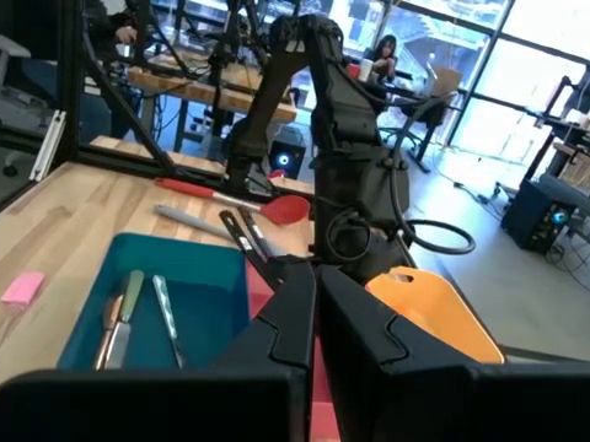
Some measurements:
How far is the point at (258, 333) located from the point at (376, 356)? In inches, please.
=> 0.8
Give the 3D distance separating the point at (58, 252) and the point at (550, 26). In inches, please.
=> 201.8
Q: distance between the point at (84, 318) and the point at (499, 128)? In inches, please.
=> 206.6
Guess how far the point at (84, 318) is from the lens. In inches, please.
=> 17.4
I'd like the distance from the camera to the point at (499, 128). In inches, please.
=> 188.9
